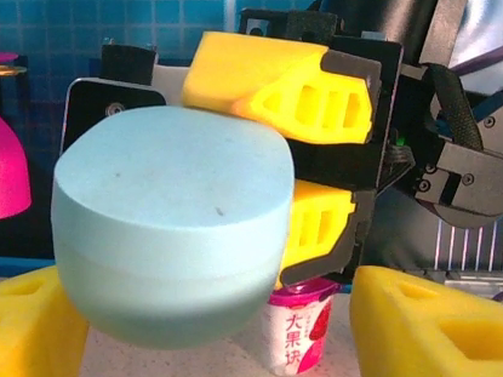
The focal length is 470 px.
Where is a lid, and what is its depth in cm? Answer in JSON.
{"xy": [170, 192], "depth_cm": 7.1}
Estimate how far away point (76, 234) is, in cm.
6.7
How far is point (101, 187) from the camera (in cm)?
7.0
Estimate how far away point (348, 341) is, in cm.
51.1
